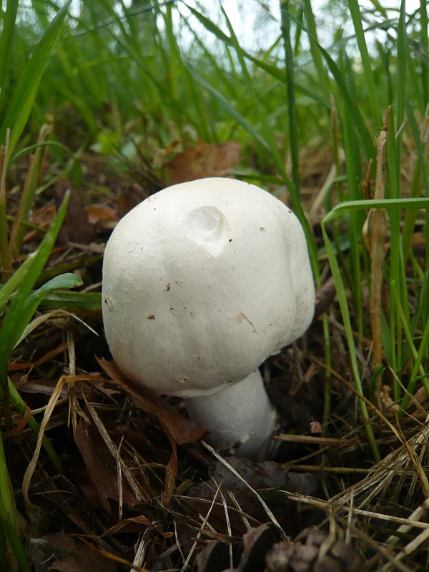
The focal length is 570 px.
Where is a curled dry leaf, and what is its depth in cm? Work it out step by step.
Location: (154, 405)
Edge pixels: (97, 360), (197, 440)
Size in the image = √((197 − 97)² + (440 − 360)²) = 128 px
Actual size ≈ 3.8 cm
Depth = focal length × actual size / size in the image = 570 × 3.8 / 128 = 16.9 cm
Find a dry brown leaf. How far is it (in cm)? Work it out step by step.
Location: (246, 495)
Edge pixels: (187, 504), (314, 478)
Size in the image = √((314 − 187)² + (504 − 478)²) = 130 px
Actual size ≈ 3.7 cm
Depth = focal length × actual size / size in the image = 570 × 3.7 / 130 = 16.2 cm
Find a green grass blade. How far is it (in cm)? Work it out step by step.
Location: (38, 298)
Edge pixels: (10, 340), (70, 272)
Size in the image = √((70 − 10)² + (340 − 272)²) = 91 px
Actual size ≈ 2.2 cm
Depth = focal length × actual size / size in the image = 570 × 2.2 / 91 = 13.8 cm
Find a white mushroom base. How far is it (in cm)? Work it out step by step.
Location: (237, 417)
Edge pixels: (186, 399), (273, 430)
Size in the image = √((273 − 186)² + (430 − 399)²) = 92 px
Actual size ≈ 3.1 cm
Depth = focal length × actual size / size in the image = 570 × 3.1 / 92 = 19.2 cm
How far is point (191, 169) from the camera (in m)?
0.233
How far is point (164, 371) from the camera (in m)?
0.156
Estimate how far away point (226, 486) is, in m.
0.161
